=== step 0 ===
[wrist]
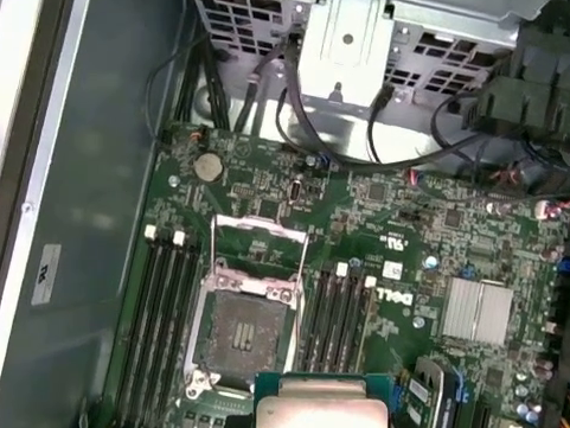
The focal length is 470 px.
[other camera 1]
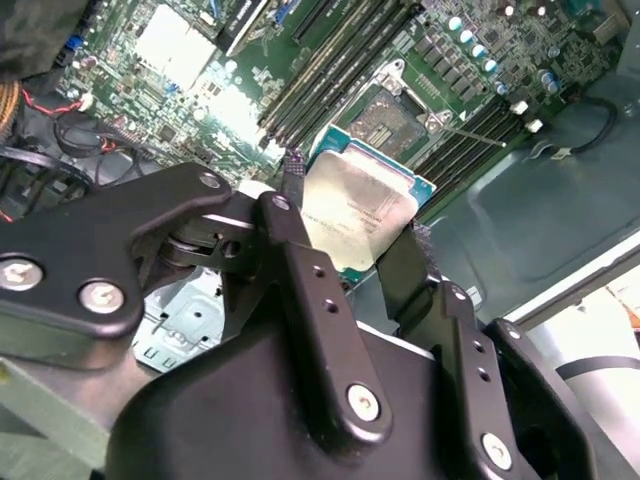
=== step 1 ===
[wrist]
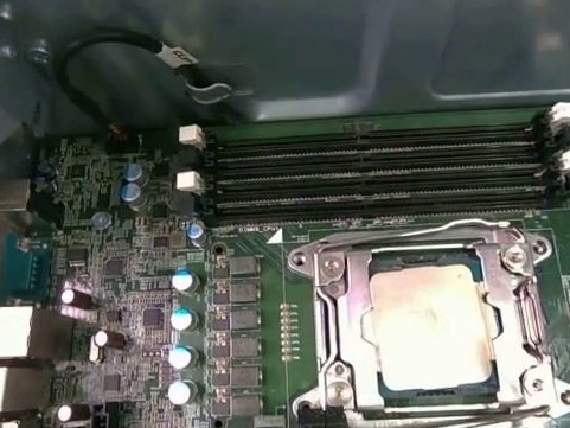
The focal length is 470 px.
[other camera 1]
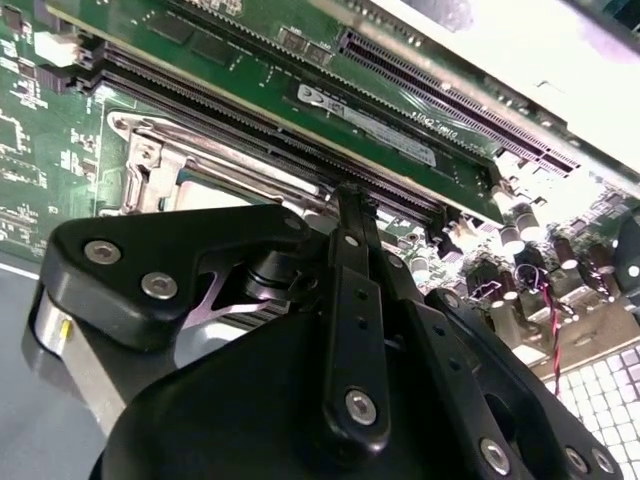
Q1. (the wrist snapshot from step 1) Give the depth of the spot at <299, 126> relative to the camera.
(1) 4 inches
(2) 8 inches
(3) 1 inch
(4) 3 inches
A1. 2

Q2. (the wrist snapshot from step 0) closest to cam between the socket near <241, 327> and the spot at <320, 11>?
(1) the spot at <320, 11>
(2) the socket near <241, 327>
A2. 1

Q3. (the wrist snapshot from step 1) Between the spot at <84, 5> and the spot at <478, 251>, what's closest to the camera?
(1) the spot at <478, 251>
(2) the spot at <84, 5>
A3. 2

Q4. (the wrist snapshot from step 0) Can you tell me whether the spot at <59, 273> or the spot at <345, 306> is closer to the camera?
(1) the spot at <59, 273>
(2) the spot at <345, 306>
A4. 1

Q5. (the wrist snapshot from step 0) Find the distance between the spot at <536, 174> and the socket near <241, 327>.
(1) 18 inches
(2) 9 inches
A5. 2

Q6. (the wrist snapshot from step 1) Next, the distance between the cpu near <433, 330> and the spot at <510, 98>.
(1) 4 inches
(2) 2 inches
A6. 1

